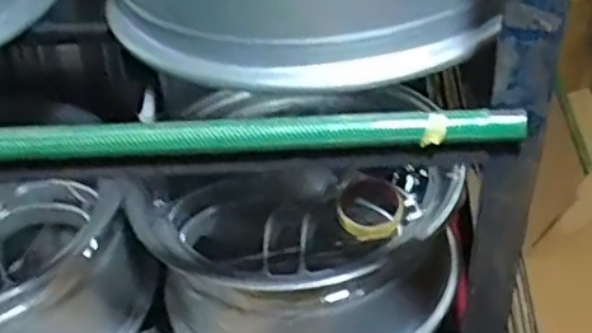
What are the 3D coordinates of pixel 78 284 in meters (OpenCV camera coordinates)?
(-0.308, 0.168, 1.049)

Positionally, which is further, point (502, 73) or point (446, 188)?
point (446, 188)

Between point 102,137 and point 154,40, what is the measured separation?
145 millimetres

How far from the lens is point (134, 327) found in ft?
3.850

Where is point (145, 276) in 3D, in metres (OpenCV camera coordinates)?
(-0.238, 0.176, 1.163)

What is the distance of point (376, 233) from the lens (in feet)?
2.954

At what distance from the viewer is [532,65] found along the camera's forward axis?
52.4 centimetres

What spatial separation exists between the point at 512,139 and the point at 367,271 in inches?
13.85

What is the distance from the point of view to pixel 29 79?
124.4 centimetres

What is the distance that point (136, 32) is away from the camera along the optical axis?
71.2 cm

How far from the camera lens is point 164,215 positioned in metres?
1.000

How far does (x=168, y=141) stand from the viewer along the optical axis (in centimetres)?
57.0

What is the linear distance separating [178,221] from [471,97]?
48.8 cm

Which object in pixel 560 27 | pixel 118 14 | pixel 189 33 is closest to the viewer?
pixel 560 27

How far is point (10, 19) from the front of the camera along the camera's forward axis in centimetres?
75.6

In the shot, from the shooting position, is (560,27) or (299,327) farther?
(299,327)

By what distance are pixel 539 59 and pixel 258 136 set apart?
0.221m

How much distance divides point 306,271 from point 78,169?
37.2 centimetres

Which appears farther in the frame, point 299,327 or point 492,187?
point 299,327

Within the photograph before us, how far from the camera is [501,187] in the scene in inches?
23.43

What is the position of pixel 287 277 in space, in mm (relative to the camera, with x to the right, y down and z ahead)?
(-10, 139, 896)

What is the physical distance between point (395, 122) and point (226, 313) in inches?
19.23

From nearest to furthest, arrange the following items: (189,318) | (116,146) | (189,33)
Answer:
(116,146), (189,33), (189,318)
